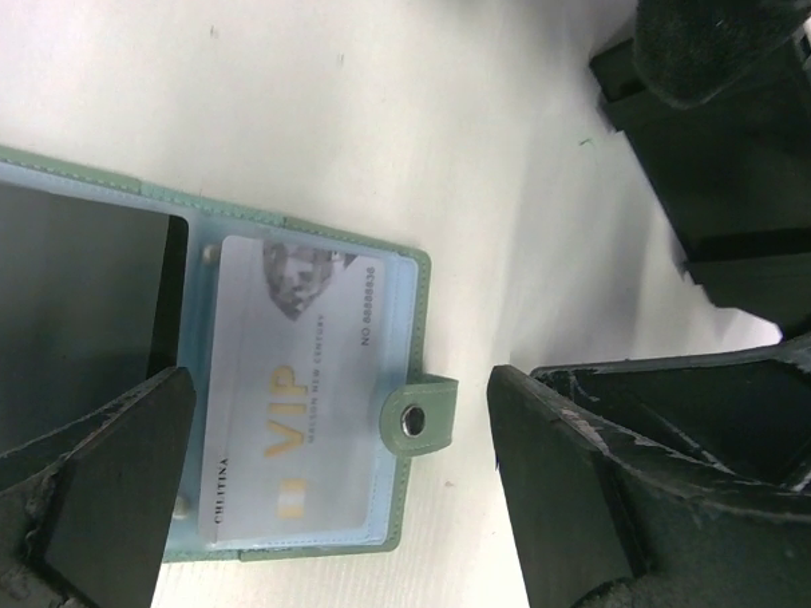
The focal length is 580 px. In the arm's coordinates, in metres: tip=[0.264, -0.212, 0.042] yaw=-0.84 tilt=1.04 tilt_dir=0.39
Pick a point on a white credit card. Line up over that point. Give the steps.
White credit card: at (293, 439)
Spot straight below the gripper: (296, 376)
Error right in the picture ≈ 0.000 m
Error up in the picture ≈ -0.018 m
Picture right, in the arm's axes = (cos(yaw), sin(yaw)) = (cos(-0.84), sin(-0.84)) = (0.667, -0.745)
Picture up, in the arm's axes = (-sin(yaw), cos(yaw)) = (0.745, 0.667)
Move = error right × picture right + error up × picture up = 0.000 × (0.667, -0.745) + (-0.018) × (0.745, 0.667) = (-0.013, -0.012) m
New position = tip + move = (0.264, -0.212) + (-0.013, -0.012) = (0.251, -0.224) m
Length of the move = √((-0.013)² + (-0.012)²) = 0.018 m
Lined up to begin with (within 0.02 m)? 0.018 < 0.02, so yes
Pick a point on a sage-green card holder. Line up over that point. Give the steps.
Sage-green card holder: at (52, 279)
Spot straight below the gripper: (296, 376)
Error right in the picture ≈ -0.066 m
Error up in the picture ≈ 0.027 m
Picture right, in the arm's axes = (cos(yaw), sin(yaw)) = (cos(-0.84), sin(-0.84)) = (0.667, -0.745)
Picture up, in the arm's axes = (-sin(yaw), cos(yaw)) = (0.745, 0.667)
Move = error right × picture right + error up × picture up = -0.066 × (0.667, -0.745) + 0.027 × (0.745, 0.667) = (-0.024, 0.067) m
New position = tip + move = (0.264, -0.212) + (-0.024, 0.067) = (0.240, -0.145) m
Length of the move = √((-0.024)² + 0.067²) = 0.071 m
Lined up to begin with (within 0.02 m)? 0.071 ≥ 0.02, so no
